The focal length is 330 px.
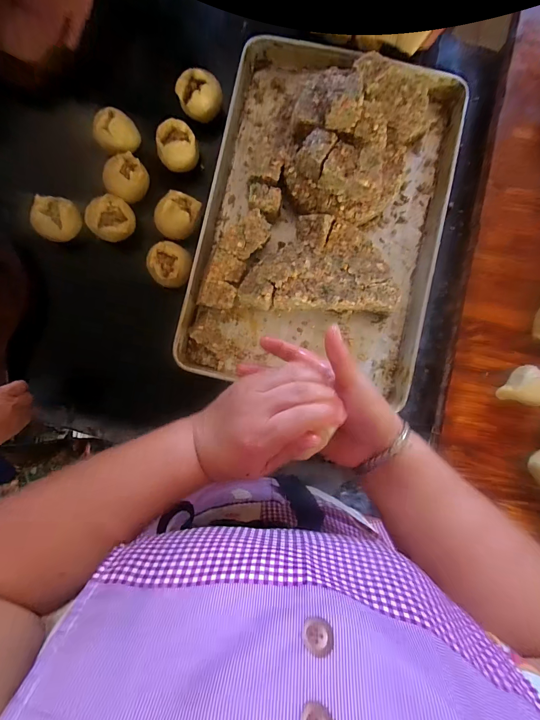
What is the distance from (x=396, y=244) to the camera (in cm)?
61.4

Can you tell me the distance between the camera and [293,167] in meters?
0.57

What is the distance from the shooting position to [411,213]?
0.62 m

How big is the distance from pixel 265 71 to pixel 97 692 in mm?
845

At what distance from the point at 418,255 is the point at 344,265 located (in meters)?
0.16

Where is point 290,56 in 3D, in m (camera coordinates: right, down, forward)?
(0.038, -0.569, 0.620)

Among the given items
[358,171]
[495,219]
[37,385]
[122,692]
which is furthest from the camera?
[37,385]

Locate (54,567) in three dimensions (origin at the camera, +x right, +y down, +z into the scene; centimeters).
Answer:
(-15.6, 15.1, 24.0)

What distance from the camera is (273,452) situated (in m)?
0.26

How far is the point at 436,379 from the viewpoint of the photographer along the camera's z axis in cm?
61.0

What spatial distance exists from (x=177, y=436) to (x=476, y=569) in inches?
10.25

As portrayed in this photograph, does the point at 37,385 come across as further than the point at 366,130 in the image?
Yes

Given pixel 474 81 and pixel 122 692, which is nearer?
pixel 122 692

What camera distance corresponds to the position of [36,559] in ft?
0.78

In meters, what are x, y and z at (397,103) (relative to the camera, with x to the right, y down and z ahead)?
(0.204, -0.409, 0.529)

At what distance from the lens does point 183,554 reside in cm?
22.1

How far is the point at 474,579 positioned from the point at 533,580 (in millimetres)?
41

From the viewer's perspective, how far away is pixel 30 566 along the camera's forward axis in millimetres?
234

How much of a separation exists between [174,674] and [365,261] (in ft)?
1.80

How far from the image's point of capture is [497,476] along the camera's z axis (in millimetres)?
562

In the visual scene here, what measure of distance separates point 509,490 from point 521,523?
5.1cm

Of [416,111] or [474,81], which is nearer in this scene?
[416,111]

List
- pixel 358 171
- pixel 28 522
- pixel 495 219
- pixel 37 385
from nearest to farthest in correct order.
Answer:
pixel 28 522 < pixel 358 171 < pixel 495 219 < pixel 37 385
